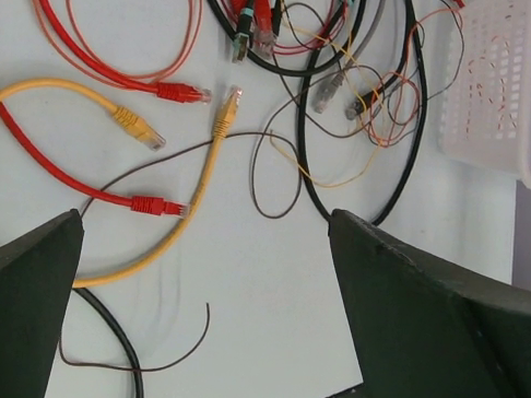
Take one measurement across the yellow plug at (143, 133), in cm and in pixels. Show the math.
True size ~ 4.4 cm
Endpoints: (116, 108), (160, 149)
Size in the image = sqrt((160 - 116)**2 + (149 - 108)**2) = 60 px
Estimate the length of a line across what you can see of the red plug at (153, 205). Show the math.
True size ~ 4.3 cm
Endpoints: (133, 202), (188, 211)
Size in the image = sqrt((188 - 133)**2 + (211 - 202)**2) = 56 px
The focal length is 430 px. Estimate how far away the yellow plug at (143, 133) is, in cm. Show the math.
Depth = focal length * true size / size in the image = 430 * 4.4 / 60 = 31.5 cm
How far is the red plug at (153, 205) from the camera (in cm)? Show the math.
Depth = focal length * true size / size in the image = 430 * 4.3 / 56 = 33.0 cm
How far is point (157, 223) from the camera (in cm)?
32.6
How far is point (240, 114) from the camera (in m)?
0.366
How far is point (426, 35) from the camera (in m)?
0.517
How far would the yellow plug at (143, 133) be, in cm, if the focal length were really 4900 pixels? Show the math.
Depth = focal length * true size / size in the image = 4900 * 4.4 / 60 = 359.3 cm
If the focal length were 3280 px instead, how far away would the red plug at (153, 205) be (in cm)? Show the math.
Depth = focal length * true size / size in the image = 3280 * 4.3 / 56 = 251.9 cm
